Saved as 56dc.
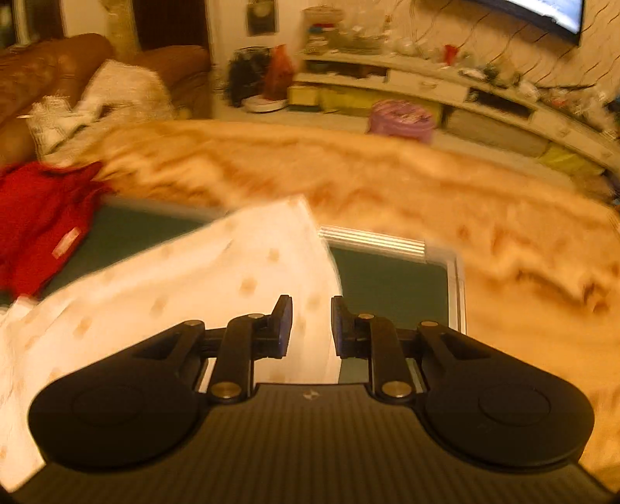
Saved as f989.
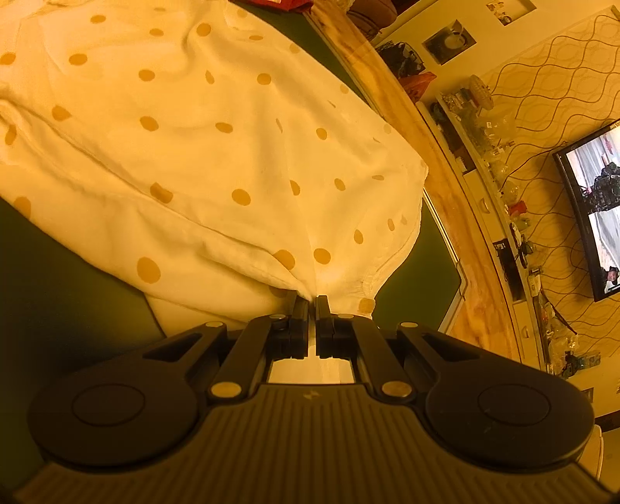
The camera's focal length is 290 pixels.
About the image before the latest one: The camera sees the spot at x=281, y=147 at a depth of 427 mm.
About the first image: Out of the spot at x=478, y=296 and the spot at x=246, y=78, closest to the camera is the spot at x=478, y=296.
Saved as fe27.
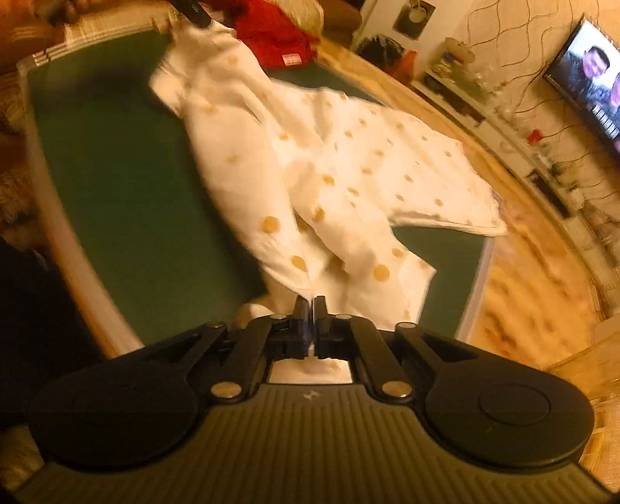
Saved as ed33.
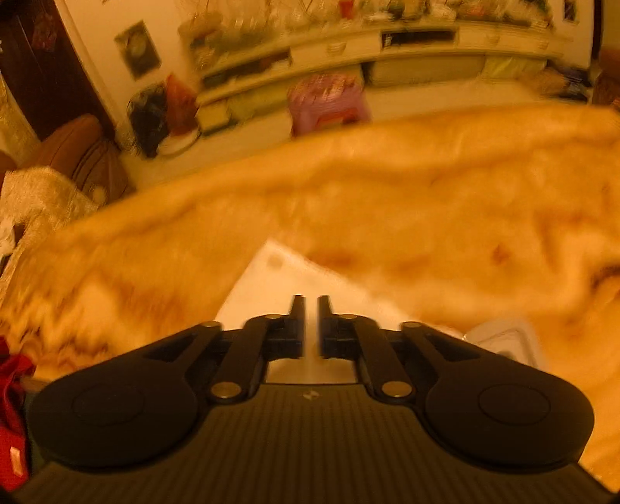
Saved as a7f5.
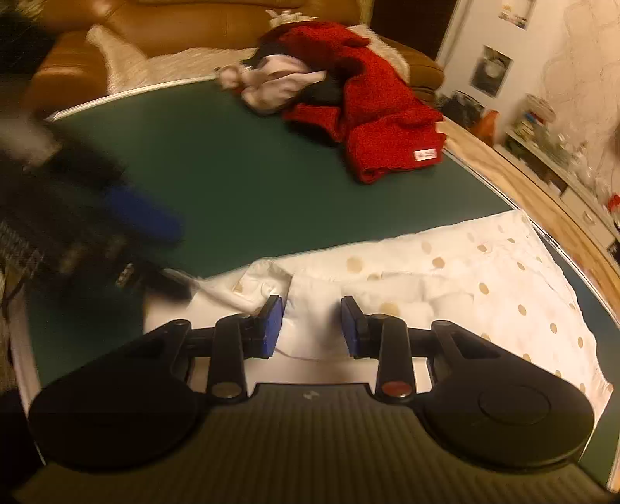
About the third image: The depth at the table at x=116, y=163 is 249 mm.
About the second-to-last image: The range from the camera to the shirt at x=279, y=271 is 217 mm.
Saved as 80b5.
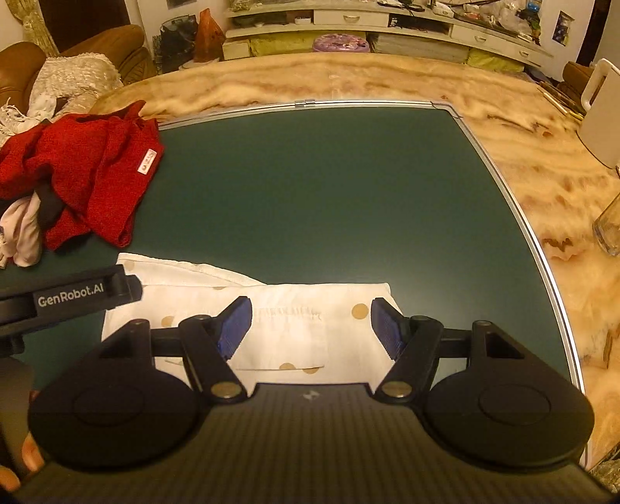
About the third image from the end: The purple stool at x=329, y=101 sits 848 mm from the camera.
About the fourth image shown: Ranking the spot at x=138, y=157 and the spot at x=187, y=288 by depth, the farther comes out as the spot at x=138, y=157.
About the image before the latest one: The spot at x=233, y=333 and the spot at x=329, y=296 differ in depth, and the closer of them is the spot at x=233, y=333.
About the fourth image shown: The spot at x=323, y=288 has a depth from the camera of 200 mm.
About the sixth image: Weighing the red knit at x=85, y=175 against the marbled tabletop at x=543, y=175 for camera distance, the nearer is the red knit.
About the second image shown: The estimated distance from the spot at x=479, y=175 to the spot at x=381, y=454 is 1979 mm.
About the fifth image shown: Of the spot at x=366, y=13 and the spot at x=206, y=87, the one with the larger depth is the spot at x=366, y=13.
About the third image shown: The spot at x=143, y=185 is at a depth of 248 mm.
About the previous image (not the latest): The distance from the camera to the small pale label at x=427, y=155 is 356 mm.
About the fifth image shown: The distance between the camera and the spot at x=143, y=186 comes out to 239 mm.
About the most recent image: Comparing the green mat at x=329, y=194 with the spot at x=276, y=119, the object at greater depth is the spot at x=276, y=119.
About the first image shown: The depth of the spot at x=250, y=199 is 344 mm.
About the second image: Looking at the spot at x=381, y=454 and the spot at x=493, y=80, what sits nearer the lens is the spot at x=381, y=454.
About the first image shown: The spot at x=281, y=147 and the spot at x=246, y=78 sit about 1678 mm from each other.
